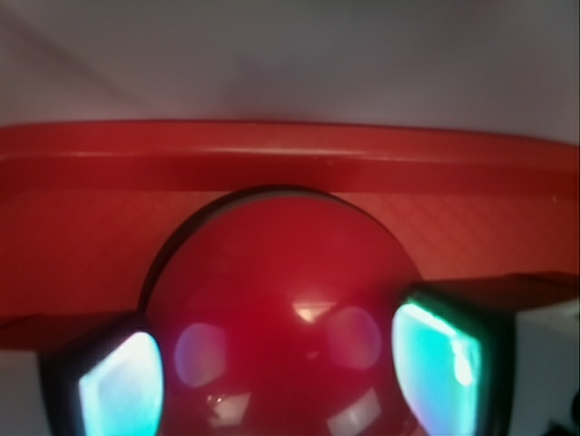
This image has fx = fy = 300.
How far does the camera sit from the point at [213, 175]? 10.7 centimetres
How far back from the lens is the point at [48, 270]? 10.4 centimetres
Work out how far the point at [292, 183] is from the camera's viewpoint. 11.1 centimetres
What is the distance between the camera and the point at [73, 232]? 10.6 centimetres
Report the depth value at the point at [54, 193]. 10.6 centimetres
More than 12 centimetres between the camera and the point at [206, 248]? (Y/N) N
